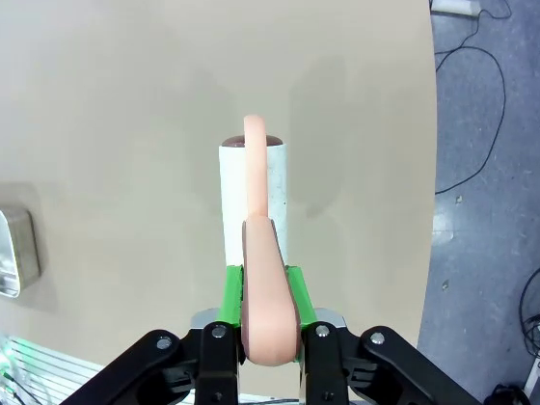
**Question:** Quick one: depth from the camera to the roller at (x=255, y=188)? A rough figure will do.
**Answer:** ~18 cm

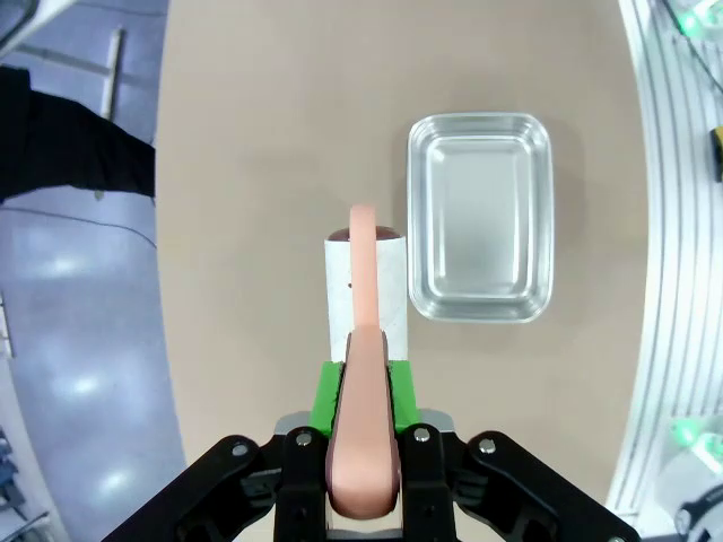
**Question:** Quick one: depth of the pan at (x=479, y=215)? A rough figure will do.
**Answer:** ~39 cm

